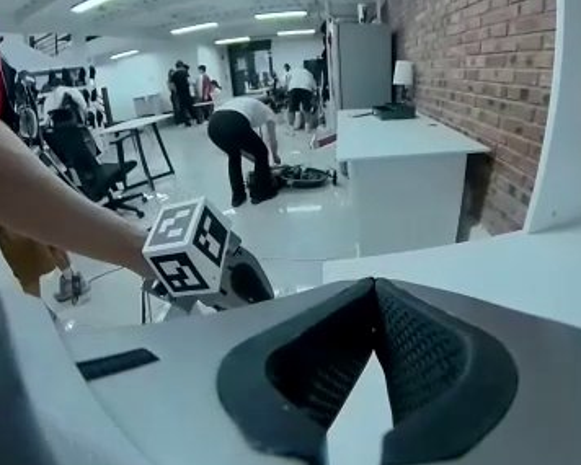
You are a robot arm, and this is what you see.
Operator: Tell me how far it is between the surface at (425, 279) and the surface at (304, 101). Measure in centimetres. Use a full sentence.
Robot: The estimated distance from the surface at (304, 101) to the surface at (425, 279) is 405.2 centimetres.
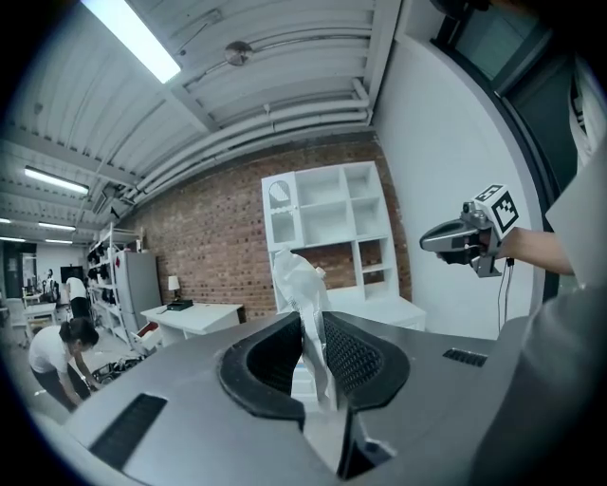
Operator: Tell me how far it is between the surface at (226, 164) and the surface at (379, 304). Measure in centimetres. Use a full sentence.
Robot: The estimated distance from the surface at (379, 304) to the surface at (226, 164) is 225.9 centimetres.
